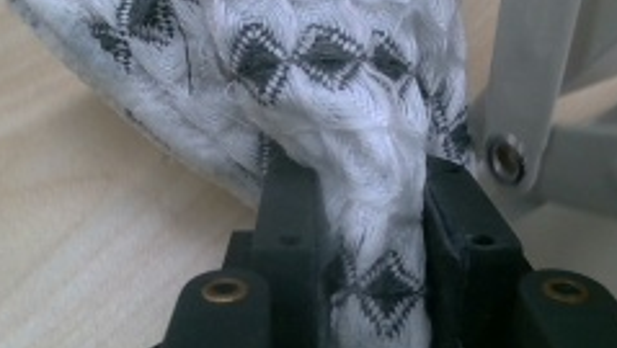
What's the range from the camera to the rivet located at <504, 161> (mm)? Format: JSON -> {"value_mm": 82}
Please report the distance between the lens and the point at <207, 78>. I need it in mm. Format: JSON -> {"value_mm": 97}
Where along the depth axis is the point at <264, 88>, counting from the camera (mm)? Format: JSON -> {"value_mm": 86}
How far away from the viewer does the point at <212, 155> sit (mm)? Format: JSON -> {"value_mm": 99}
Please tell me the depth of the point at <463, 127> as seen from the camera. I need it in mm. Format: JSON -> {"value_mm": 100}
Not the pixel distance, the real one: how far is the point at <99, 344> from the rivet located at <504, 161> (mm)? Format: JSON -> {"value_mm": 91}
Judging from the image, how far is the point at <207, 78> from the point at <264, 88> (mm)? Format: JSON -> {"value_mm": 16}
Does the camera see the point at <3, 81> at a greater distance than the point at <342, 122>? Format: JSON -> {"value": true}
